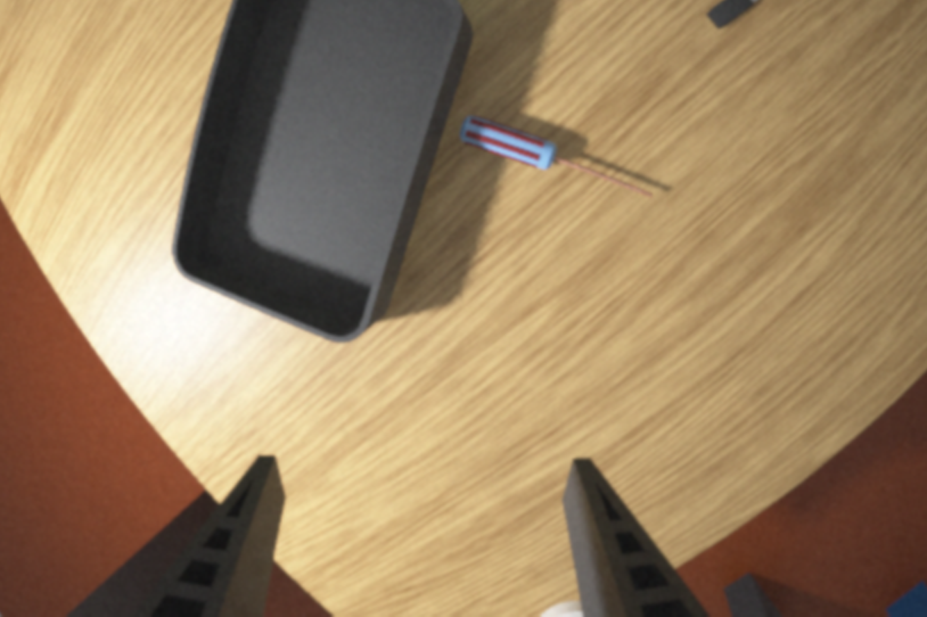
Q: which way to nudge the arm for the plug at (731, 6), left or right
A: right
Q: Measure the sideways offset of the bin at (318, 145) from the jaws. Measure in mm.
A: left: 92
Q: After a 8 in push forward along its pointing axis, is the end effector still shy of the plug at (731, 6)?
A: yep
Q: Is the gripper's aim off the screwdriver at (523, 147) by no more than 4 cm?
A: nope
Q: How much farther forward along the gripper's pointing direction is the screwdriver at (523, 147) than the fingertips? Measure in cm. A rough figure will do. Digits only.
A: 30
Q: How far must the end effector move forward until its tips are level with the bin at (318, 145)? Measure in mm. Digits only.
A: 360
